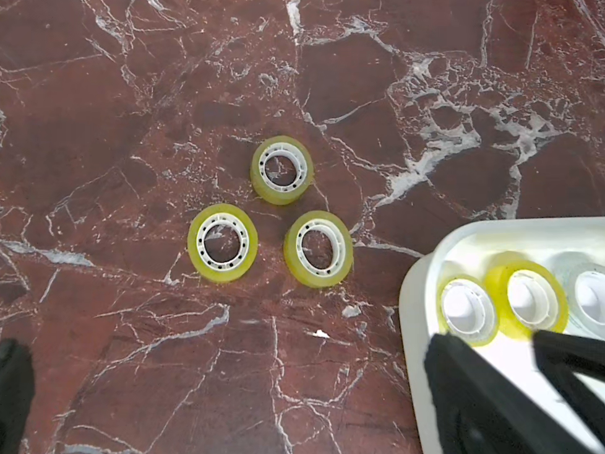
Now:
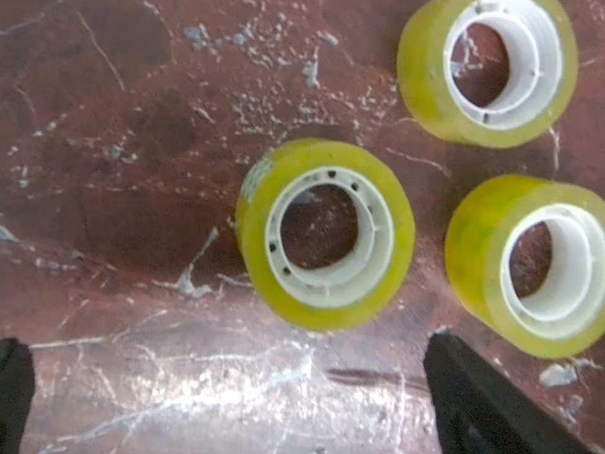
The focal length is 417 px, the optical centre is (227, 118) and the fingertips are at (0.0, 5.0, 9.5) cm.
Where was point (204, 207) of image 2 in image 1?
[174, 243]
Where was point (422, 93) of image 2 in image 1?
[256, 183]
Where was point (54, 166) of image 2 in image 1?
[110, 232]
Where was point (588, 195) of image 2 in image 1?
[328, 214]
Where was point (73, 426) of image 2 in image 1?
[118, 354]
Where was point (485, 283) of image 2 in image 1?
[291, 256]
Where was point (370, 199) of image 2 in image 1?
[240, 228]
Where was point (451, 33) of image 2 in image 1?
[261, 159]
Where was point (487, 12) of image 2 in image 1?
[277, 150]
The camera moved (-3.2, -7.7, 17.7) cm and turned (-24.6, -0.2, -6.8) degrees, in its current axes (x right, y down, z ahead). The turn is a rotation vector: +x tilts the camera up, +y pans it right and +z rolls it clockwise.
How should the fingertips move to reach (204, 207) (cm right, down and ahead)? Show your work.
Same point in image 1: (174, 243)
Lens distortion: small, but non-square pixels can throw off triangulation
Depth by eye ≈ 12.7 cm
Right of the camera ≈ -0.7 cm
Down from the camera ≈ 2.5 cm
From the fingertips = (right, down, depth) - fingertips = (-0.7, 2.5, 12.7) - (0.0, 5.0, 9.5) = (-0.7, -2.5, 3.2) cm
Is that point where the fingertips would close? no
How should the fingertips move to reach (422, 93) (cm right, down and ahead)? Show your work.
Same point in image 1: (256, 183)
Lens distortion: small
With the camera's turn undone = (256, 183) rotated by (24.6, 0.2, 6.8) degrees = (261, 4)
Disparity in x = 261 - 422 = -161 px
Pixels from centre = 261 - 227 = 34 px
Depth = (focal length × move right - pixels from centre × move ahead) / disparity = (417 × (-3.2) - 34 × 17.7) / (-161) = (-1334.4 - 601.8) / (-161) = -1936.2 / (-161) = 12.0 cm
Right of the camera = (x - centre x) × depth / focal length = (422 - 227) × 12.0 / 417 = 5.6 cm
Down from the camera = (y - centre y) × depth / focal length = (93 - 118) × 12.0 / 417 = -0.7 cm
From the fingertips = (right, down, depth) - fingertips = (5.6, -0.7, 12.0) - (0.0, 5.0, 9.5) = (5.6, -5.7, 2.5) cm
Is that point where the fingertips would close? no
